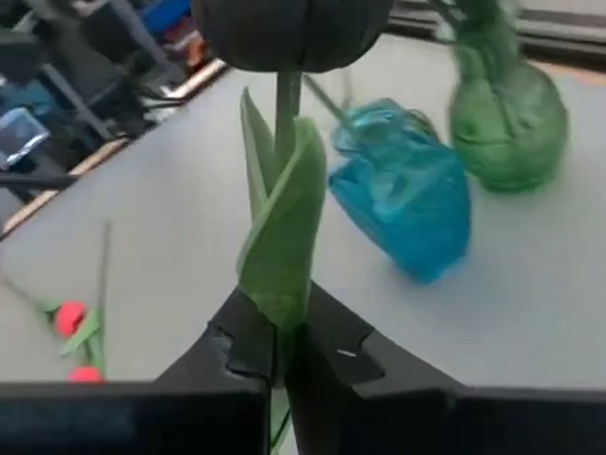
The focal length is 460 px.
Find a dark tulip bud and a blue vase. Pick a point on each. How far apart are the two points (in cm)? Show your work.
Dark tulip bud: pixel (289, 6), depth ≈ 7.9 cm
Blue vase: pixel (399, 182), depth ≈ 27.2 cm
Offset across the image ≈ 9.0 cm
Depth offset = 27.2 - 7.9 = 19.3 cm
Total distance = √(offset across the image² + depth offset²) = √(9.0² + 19.3²) = 21.3 cm
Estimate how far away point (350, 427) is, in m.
0.061
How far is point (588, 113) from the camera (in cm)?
36.0
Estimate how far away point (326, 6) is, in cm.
8.0
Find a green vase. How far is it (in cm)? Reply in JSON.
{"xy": [506, 110], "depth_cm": 29.3}
